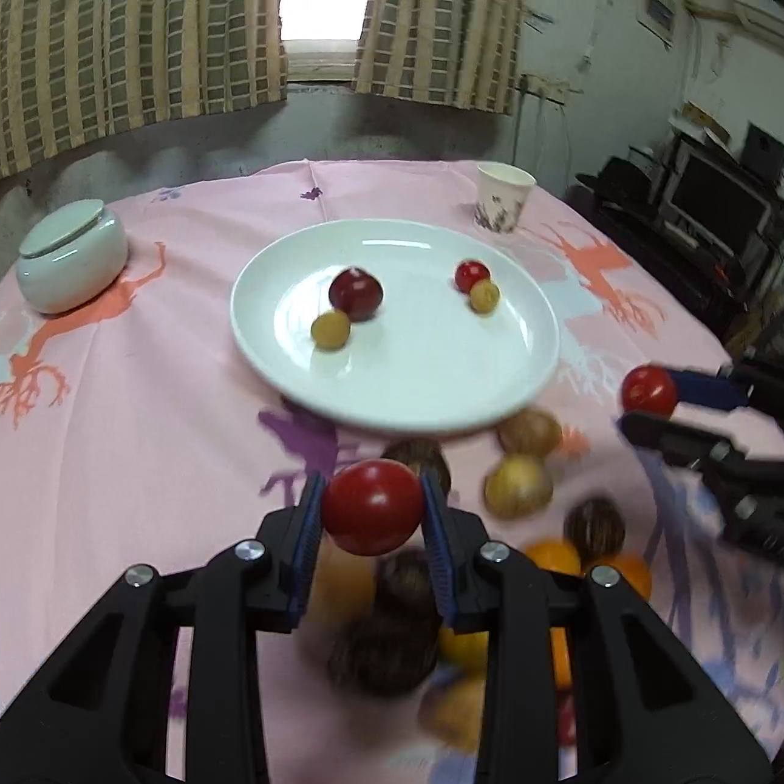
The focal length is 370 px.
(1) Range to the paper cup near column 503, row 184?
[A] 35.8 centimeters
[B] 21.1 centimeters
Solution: [A]
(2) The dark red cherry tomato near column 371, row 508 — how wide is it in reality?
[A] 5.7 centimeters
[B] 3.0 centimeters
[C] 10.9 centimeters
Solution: [B]
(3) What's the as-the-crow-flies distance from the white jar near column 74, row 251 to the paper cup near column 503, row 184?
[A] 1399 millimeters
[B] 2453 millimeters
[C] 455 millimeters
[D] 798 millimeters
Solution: [C]
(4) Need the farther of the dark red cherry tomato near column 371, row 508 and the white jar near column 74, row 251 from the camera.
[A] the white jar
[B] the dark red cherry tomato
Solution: [A]
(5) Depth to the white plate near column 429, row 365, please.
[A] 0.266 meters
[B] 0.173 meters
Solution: [A]
